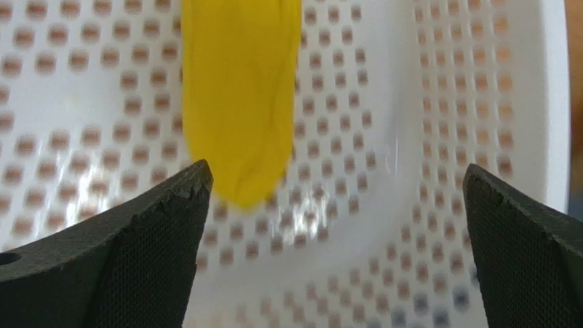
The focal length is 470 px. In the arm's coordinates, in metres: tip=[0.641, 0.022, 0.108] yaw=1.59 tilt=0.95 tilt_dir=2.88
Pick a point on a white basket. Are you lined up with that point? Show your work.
White basket: at (480, 12)
Spot straight below the gripper: (279, 157)
Gap right in the picture ~ 0.071 m
Gap up in the picture ~ 0.063 m
Picture right, in the arm's axes = (cos(yaw), sin(yaw)) = (cos(1.59), sin(1.59)) = (-0.019, 1.000)
Picture up, in the arm's axes = (-sin(yaw), cos(yaw)) = (-1.000, -0.019)
Move = gap right * picture right + gap up * picture up = 0.071 * (-0.019, 1.000) + 0.063 * (-1.000, -0.019) = (-0.064, 0.070) m
New position = tip + move = (0.641, 0.022) + (-0.064, 0.070) = (0.577, 0.092) m
Distance to move = sqrt((-0.064)**2 + 0.070**2) = 0.095 m
Lined up (within 0.02 m)? 0.095 >= 0.02, so no
